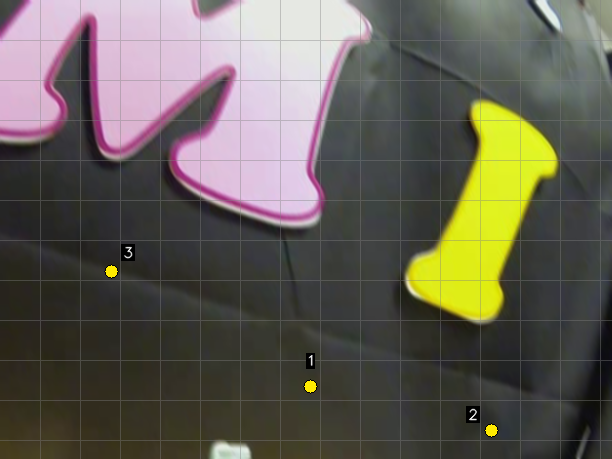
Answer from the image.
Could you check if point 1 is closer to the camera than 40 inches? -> Yes.
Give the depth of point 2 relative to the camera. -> 22.2 inches.
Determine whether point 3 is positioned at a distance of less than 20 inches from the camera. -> Yes.
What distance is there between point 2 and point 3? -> 22.8 inches.
